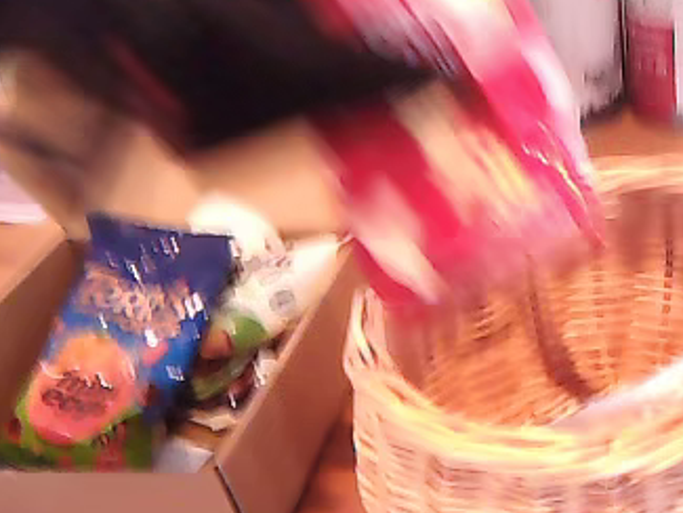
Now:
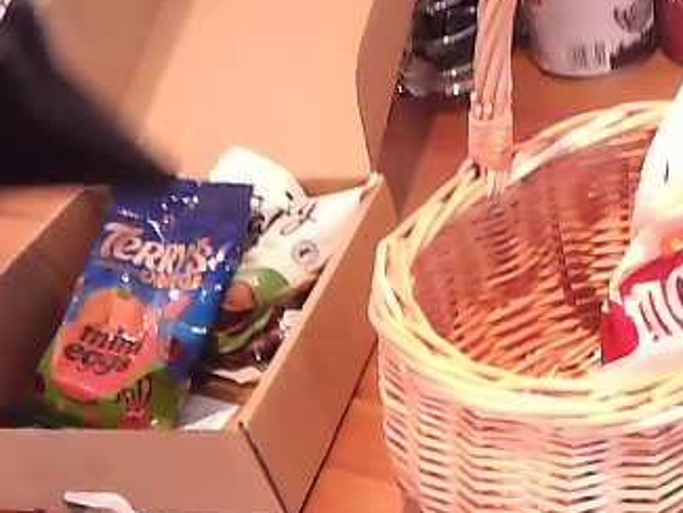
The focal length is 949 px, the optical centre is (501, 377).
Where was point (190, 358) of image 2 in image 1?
[166, 404]
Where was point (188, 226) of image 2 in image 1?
[168, 275]
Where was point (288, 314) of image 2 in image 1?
[265, 362]
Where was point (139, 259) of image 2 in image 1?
[119, 307]
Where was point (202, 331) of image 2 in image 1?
[179, 378]
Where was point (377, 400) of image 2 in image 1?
[350, 448]
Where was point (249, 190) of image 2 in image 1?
[228, 241]
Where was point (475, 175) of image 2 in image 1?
hidden
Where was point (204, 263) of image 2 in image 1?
[183, 312]
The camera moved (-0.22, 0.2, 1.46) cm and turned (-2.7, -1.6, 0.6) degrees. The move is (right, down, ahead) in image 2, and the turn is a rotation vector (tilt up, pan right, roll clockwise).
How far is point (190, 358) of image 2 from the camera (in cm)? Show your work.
In image 1: (166, 404)
Lens distortion: small
Without the rotation = (166, 404) rotated by (2.7, 1.6, -0.6) degrees = (196, 363)
Parallax in x = 196 - 190 = 6 px, too small to triangulate
Estimated depth ≈ 49.4 cm
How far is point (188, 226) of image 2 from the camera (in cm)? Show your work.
In image 1: (168, 275)
Lens distortion: small
Without the rotation = (168, 275) rotated by (2.7, 1.6, -0.6) degrees = (194, 234)
Parallax in y = 234 - 226 = 8 px, too small to triangulate
Estimated depth ≈ 51.1 cm
